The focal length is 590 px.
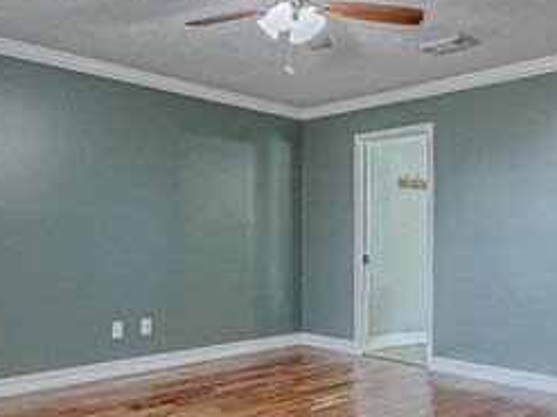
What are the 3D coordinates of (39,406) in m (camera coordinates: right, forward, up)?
(-1.54, 4.02, -1.30)

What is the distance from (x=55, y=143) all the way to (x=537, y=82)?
367cm

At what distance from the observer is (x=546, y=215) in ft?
14.0

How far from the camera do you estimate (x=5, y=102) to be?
4.40 meters

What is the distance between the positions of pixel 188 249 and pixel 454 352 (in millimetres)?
2456

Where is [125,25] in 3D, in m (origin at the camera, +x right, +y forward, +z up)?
(-0.95, 3.89, 1.16)

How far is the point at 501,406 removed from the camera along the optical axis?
12.5 feet

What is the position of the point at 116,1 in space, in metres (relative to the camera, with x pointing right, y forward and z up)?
(-0.90, 3.46, 1.17)

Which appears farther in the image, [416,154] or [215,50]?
[416,154]

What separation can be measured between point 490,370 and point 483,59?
95.1 inches

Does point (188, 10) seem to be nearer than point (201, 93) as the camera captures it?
Yes

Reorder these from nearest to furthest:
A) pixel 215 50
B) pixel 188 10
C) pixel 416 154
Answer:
pixel 188 10 → pixel 215 50 → pixel 416 154

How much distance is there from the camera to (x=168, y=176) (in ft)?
17.1

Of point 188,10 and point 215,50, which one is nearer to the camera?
point 188,10

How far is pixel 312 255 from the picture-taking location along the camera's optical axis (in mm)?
6088

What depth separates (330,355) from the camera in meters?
5.59

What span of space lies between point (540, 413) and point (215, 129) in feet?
11.7

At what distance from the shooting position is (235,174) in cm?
569

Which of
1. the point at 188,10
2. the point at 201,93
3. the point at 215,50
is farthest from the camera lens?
the point at 201,93

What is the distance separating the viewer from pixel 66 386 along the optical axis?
4.52 meters

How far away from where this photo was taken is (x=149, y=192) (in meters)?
5.10

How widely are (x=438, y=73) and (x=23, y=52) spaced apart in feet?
10.2

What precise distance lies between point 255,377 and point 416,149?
3.09 m
